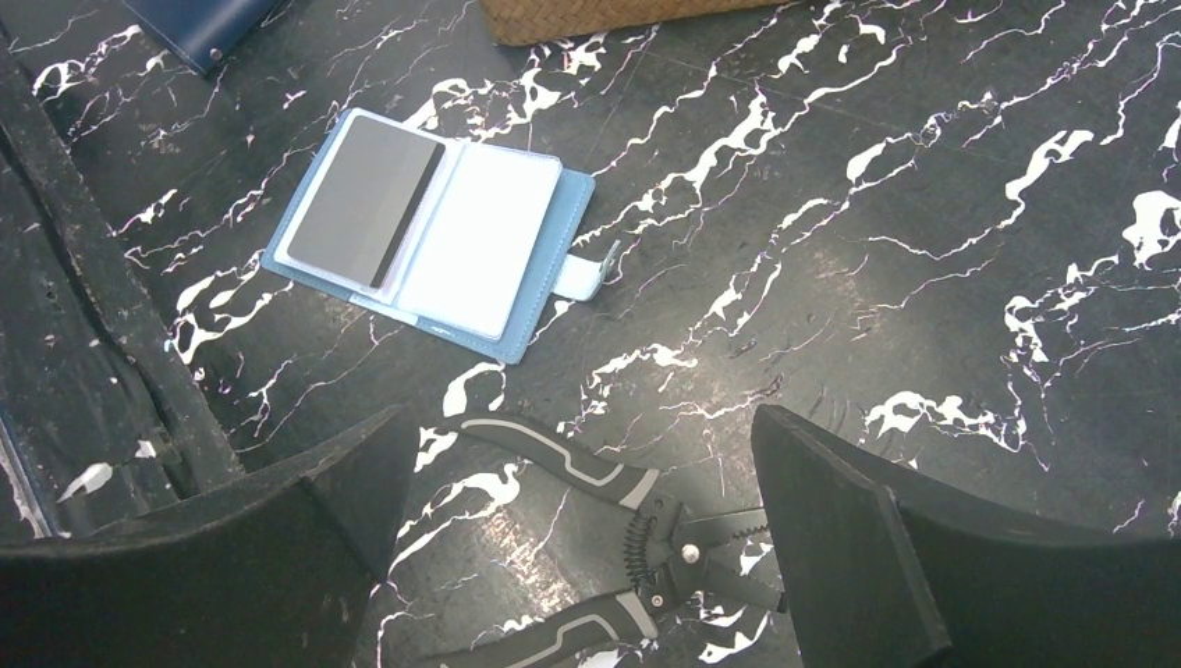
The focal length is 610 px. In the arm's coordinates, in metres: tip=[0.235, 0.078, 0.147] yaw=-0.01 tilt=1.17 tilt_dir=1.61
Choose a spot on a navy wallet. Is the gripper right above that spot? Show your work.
Navy wallet: pixel (198, 27)
Where the gripper would land: (604, 459)
Offset right in the picture ≈ -0.237 m
Offset up in the picture ≈ 0.258 m
Picture right, in the arm's axes = (cos(yaw), sin(yaw)) = (cos(-0.01), sin(-0.01)) = (1.000, -0.010)
Picture up, in the arm's axes = (-sin(yaw), cos(yaw)) = (0.010, 1.000)
Move = offset right × picture right + offset up × picture up = -0.237 × (1.000, -0.010) + 0.258 × (0.010, 1.000) = (-0.234, 0.260) m
Target = tip + move = (0.235, 0.078) + (-0.234, 0.260) = (0.001, 0.338) m
Length of the move = √((-0.234)² + 0.260²) = 0.350 m
Lined up (within 0.02 m)? 0.350 ≥ 0.02, so no
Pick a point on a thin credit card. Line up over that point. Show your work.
Thin credit card: pixel (379, 170)
Where the gripper would land: (604, 459)
Offset right in the picture ≈ -0.115 m
Offset up in the picture ≈ 0.151 m
Picture right, in the arm's axes = (cos(yaw), sin(yaw)) = (cos(-0.01), sin(-0.01)) = (1.000, -0.010)
Picture up, in the arm's axes = (-sin(yaw), cos(yaw)) = (0.010, 1.000)
Move = offset right × picture right + offset up × picture up = -0.115 × (1.000, -0.010) + 0.151 × (0.010, 1.000) = (-0.113, 0.152) m
Target = tip + move = (0.235, 0.078) + (-0.113, 0.152) = (0.122, 0.230) m
Length of the move = √((-0.113)² + 0.152²) = 0.189 m
Already lined up (within 0.02 m)? 0.189 ≥ 0.02, so no
